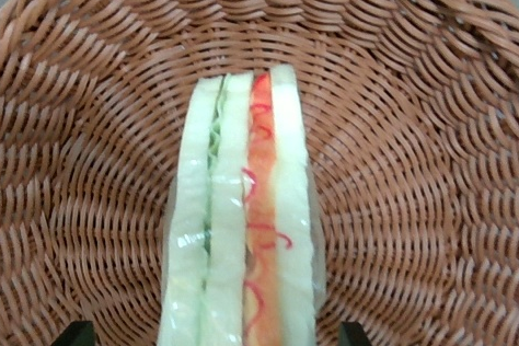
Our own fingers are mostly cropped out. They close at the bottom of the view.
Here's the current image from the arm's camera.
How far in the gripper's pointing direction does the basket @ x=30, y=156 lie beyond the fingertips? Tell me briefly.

Around 2.4 in forward.

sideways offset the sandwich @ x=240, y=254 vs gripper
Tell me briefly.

Best guess: 0.3 in to the right.

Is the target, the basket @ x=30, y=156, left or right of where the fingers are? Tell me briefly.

Left, as far as I can tell.

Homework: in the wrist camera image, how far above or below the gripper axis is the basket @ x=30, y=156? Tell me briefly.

Move 2.5 in up.

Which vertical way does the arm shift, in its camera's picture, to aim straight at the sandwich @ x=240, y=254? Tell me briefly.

Up, in the image.

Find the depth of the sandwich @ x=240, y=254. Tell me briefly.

Close to 5.5 in.

